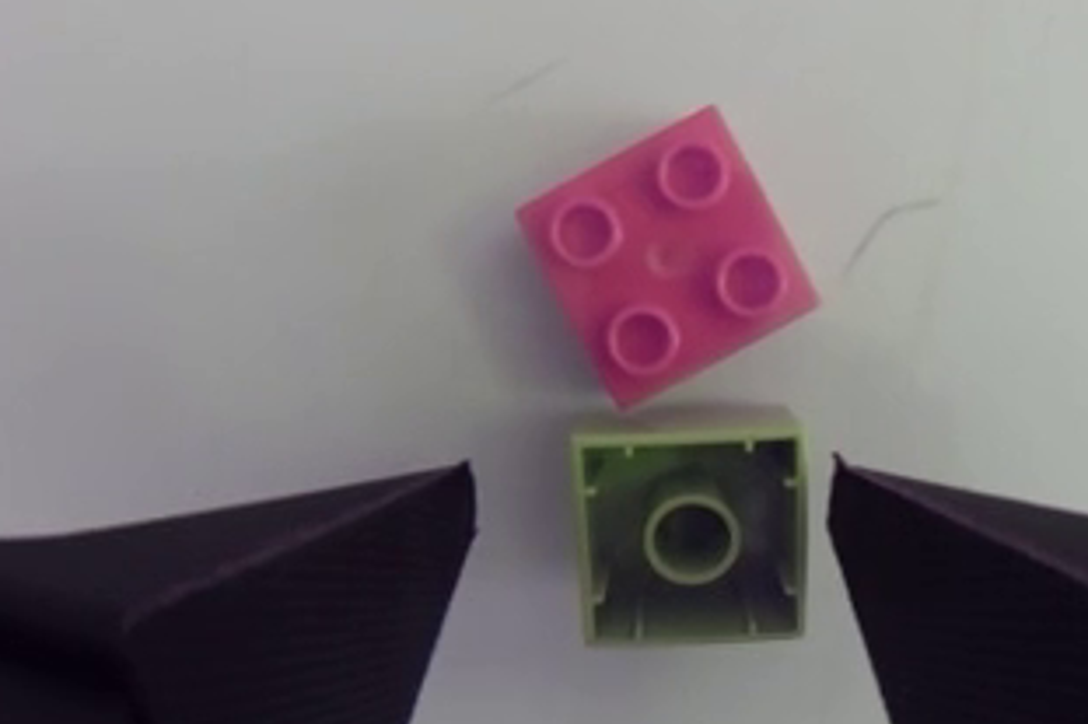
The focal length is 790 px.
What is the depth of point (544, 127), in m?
0.126
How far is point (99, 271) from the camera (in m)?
0.129
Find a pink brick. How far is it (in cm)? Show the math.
Position in the image: (655, 232)
Edge pixels: (564, 312), (767, 203)
Size in pixels = √((767 − 564)² + (312 − 203)²) = 230 px
Actual size ≈ 3.1 cm
Depth = focal length × actual size ÷ size in pixels = 790 × 3.1 ÷ 230 = 10.6 cm
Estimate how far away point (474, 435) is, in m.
0.127
